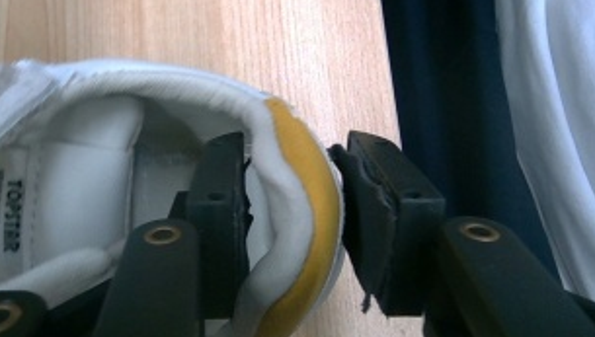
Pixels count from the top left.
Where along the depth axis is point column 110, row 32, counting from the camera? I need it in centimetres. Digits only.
14.1
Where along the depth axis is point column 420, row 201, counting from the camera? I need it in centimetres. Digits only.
8.1
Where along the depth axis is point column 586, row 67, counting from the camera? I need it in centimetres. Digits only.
16.3
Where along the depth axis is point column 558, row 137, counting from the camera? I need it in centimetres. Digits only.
16.9
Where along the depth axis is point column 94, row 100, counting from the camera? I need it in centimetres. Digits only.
10.1
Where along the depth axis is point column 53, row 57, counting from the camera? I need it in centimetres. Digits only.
13.7
